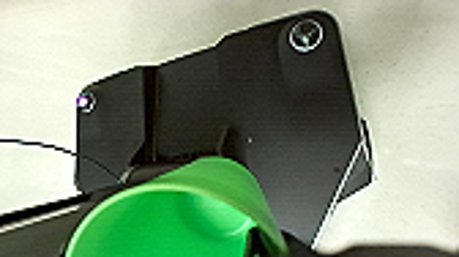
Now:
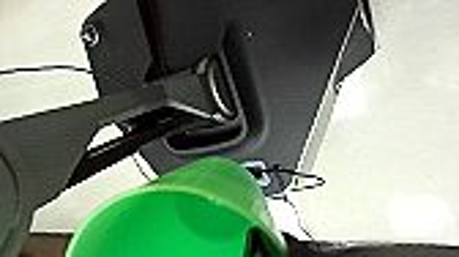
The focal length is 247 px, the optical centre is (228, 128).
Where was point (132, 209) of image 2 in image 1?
on the gripper
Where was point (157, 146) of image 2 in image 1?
hidden
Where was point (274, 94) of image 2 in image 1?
hidden
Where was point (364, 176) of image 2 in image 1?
out of view
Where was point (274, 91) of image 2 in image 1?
hidden
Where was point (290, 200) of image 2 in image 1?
out of view
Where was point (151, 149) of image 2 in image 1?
hidden
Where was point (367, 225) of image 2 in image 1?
out of view
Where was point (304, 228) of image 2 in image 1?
out of view
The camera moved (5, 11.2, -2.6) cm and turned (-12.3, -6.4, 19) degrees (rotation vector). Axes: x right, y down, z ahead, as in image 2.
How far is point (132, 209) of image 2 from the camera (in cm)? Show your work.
Match in image 1: it moves with the camera, so can't triangulate
Depth by eye ≈ 14.4 cm
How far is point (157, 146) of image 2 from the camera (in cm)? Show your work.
Match in image 1: hidden, so can't triangulate
Depth by eye ≈ 61.2 cm
